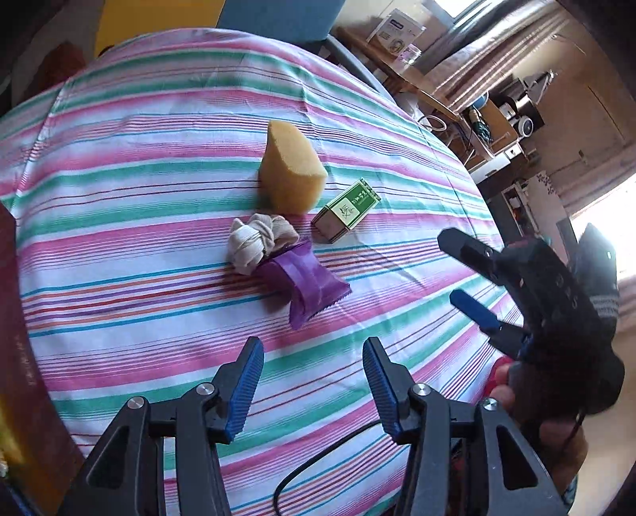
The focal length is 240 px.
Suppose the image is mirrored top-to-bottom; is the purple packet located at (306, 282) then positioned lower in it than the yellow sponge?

no

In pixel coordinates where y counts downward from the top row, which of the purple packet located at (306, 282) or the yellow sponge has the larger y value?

the purple packet

